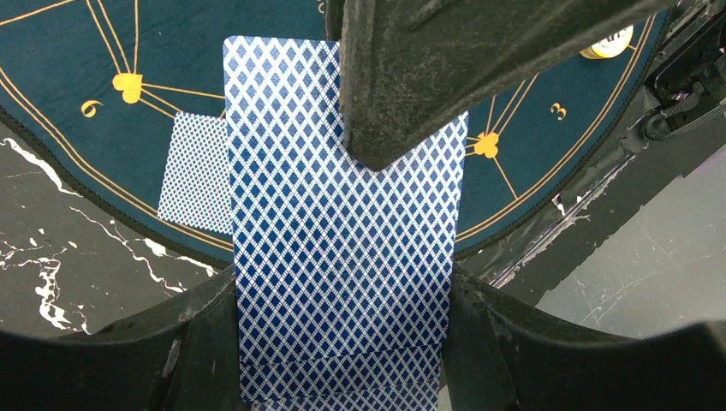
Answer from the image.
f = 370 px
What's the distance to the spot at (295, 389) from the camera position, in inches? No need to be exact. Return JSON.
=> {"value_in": 4}
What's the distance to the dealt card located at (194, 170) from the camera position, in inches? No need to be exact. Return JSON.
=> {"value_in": 12}
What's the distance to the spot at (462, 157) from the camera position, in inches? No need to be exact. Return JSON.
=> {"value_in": 4}
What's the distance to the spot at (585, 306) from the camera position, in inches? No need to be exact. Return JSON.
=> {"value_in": 16}
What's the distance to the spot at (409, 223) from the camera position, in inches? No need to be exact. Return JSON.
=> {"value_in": 4}
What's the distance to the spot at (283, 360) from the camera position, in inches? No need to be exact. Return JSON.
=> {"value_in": 4}
